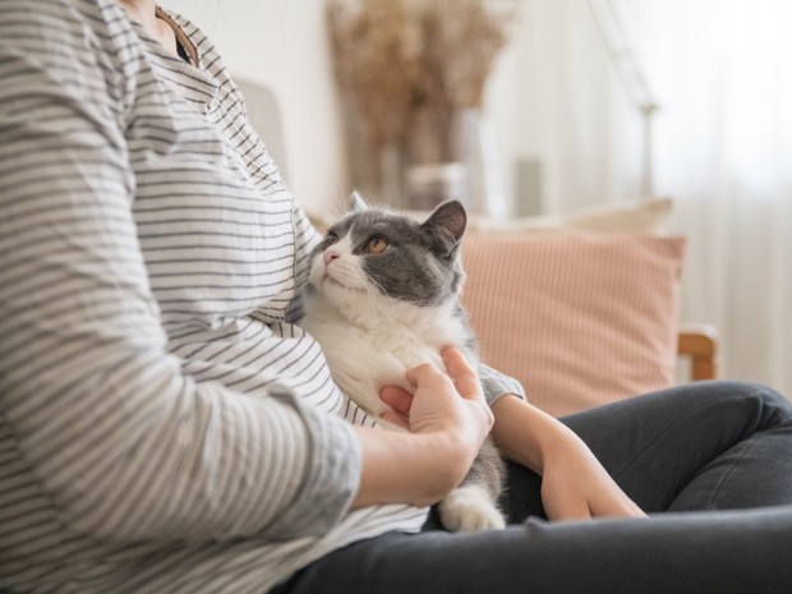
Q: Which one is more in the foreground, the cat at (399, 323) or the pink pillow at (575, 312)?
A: the cat
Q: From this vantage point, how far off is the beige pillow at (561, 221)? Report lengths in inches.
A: about 66.9 inches
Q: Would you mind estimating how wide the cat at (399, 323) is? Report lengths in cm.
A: about 13.3 centimetres
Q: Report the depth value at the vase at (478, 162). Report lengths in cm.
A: about 214.2 centimetres
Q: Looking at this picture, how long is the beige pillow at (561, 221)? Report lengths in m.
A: about 0.463 metres
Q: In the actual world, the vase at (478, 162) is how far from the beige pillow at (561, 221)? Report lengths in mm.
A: about 471 millimetres
